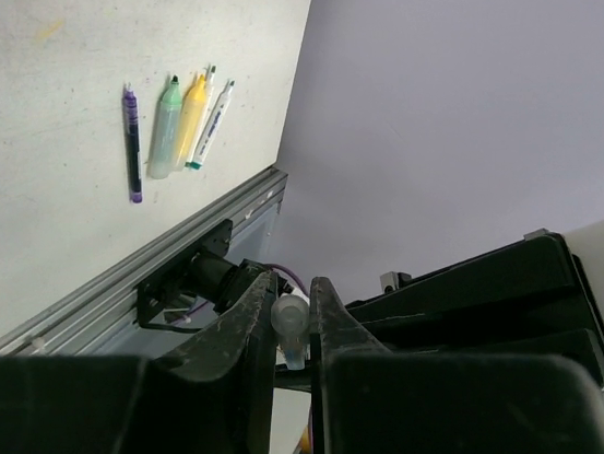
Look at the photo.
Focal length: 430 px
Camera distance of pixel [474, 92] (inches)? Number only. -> 25
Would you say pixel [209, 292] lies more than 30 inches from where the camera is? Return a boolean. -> False
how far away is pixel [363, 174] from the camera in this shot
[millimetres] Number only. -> 756
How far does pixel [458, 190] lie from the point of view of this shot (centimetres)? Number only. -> 70
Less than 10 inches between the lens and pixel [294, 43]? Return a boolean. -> False
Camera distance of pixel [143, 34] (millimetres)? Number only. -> 359
